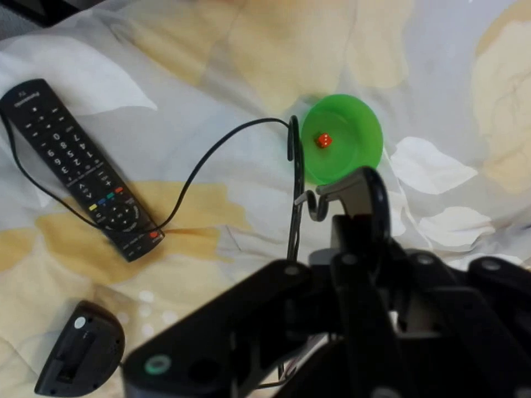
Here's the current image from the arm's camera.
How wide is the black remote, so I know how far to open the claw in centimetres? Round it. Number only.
5
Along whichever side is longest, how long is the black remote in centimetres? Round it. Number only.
21
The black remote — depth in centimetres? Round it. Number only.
41
